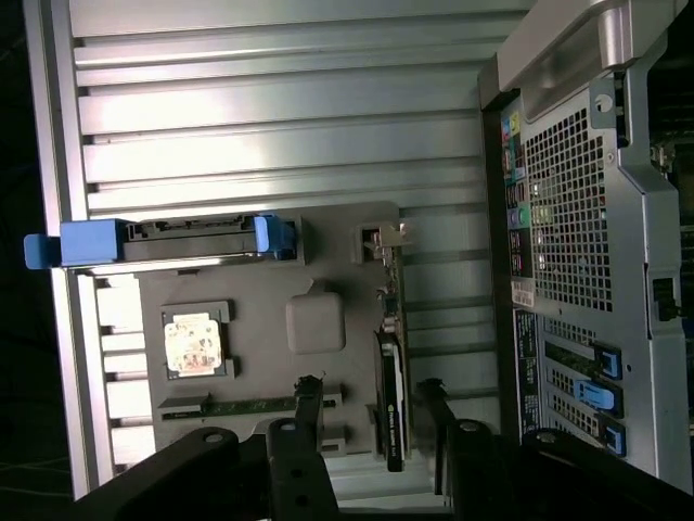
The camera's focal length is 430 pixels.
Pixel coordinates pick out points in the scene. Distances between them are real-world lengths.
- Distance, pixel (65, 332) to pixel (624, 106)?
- About 0.424 metres
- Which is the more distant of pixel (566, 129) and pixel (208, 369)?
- Pixel (208, 369)
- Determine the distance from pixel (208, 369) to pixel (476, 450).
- About 0.284 metres
